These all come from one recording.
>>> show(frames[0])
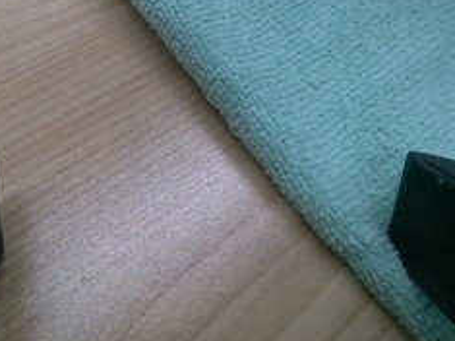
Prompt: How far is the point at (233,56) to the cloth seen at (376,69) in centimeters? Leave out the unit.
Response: 3.7

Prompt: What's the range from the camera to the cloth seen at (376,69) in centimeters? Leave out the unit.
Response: 11.2

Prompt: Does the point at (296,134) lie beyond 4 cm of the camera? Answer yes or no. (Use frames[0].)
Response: yes

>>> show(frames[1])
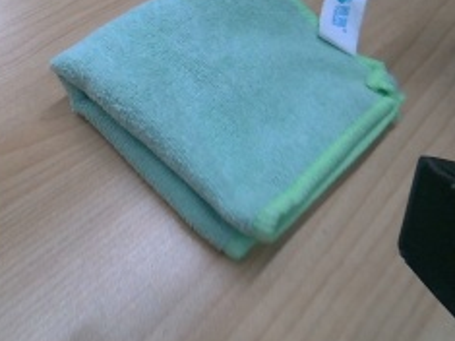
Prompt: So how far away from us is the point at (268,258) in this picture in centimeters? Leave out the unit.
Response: 17.3

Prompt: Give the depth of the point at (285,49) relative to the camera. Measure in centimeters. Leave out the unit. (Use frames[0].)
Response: 10.8

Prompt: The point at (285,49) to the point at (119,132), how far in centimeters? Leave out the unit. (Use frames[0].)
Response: 4.7

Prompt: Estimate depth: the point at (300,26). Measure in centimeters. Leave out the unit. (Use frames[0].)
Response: 11.2

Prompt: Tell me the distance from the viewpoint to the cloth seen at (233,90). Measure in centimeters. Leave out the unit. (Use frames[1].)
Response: 19.2

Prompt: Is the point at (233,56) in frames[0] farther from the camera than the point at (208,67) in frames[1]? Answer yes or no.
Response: no

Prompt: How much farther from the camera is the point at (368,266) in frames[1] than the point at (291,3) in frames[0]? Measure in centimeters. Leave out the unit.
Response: 6.5

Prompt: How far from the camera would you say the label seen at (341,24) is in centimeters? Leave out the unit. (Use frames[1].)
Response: 22.4

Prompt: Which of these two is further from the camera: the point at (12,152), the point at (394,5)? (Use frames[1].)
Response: point at (394,5)

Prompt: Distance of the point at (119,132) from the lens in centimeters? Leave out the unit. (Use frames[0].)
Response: 10.6

